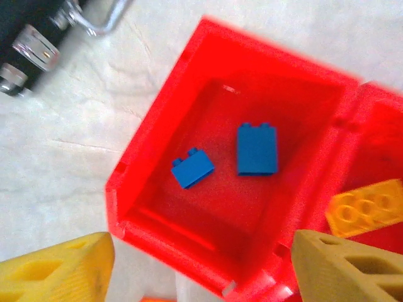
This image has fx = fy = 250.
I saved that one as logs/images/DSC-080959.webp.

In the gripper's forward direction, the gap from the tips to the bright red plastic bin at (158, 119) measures 0.09 m.
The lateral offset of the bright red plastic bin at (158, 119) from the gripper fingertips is 0.03 m left.
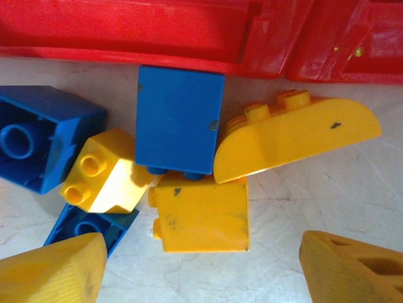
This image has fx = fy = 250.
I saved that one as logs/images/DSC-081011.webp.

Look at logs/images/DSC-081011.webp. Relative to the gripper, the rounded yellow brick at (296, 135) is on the right.
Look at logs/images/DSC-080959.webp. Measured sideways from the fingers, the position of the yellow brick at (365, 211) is 0.13 m right.
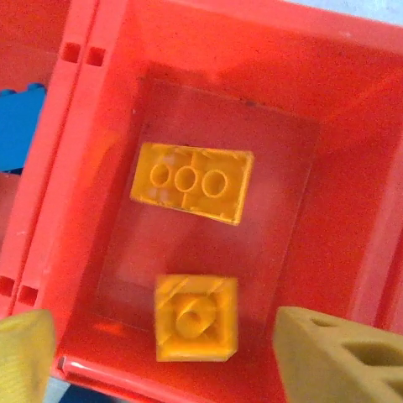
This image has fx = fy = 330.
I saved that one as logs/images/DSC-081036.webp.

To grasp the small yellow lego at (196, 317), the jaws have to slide right.
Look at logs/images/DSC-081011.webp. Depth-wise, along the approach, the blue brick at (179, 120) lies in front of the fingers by 0.02 m.
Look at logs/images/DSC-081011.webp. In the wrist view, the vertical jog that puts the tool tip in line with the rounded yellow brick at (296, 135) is 0.04 m up.
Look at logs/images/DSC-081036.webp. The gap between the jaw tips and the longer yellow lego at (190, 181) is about 0.09 m.
